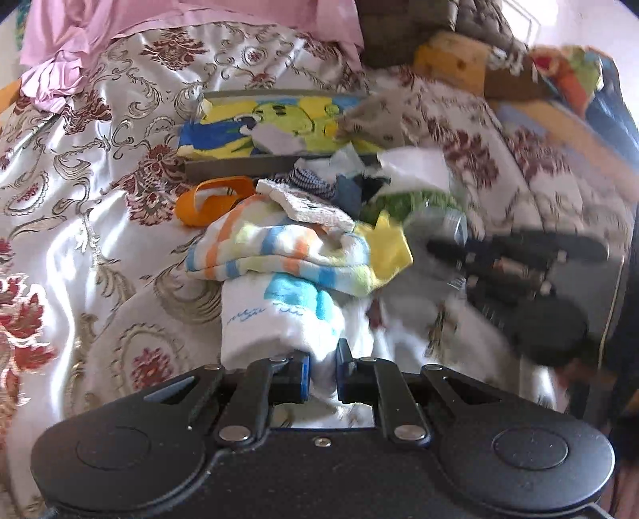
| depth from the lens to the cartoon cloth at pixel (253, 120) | 46.3 cm |
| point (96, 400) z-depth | 14.5 cm |
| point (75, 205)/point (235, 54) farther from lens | Point (235, 54) |
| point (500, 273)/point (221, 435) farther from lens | Point (500, 273) |
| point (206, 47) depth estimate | 48.5 cm |
